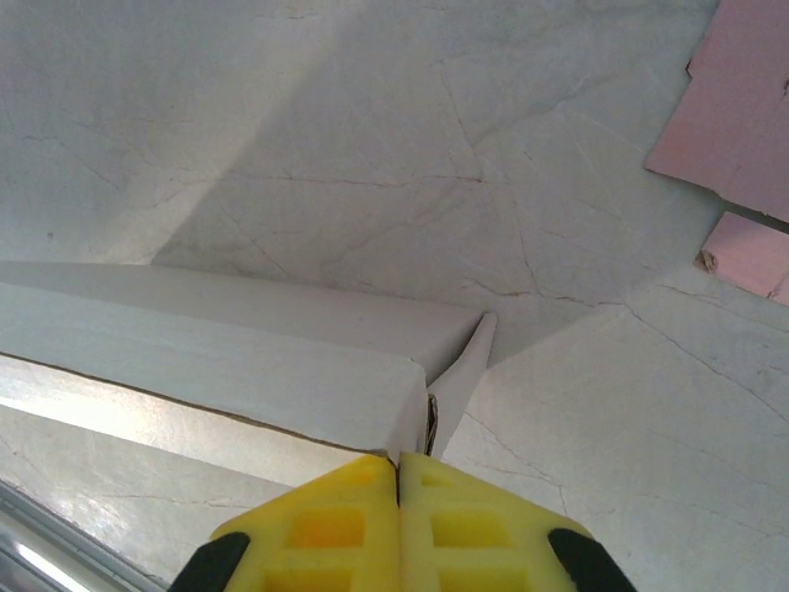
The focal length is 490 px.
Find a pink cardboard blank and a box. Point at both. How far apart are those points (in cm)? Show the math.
Pink cardboard blank: at (744, 252), depth: about 18.8 cm
Box: at (273, 381), depth: about 11.9 cm
Difference across the image: about 17.2 cm
Depth difference = 18.8 - 11.9 = 6.9 cm
Straight-line distance = sqrt(difference across the image^2 + depth difference^2) = sqrt(17.2^2 + 6.9^2) = 18.5 cm
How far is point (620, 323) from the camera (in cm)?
20.6
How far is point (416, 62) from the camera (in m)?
0.225
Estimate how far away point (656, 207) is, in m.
0.199
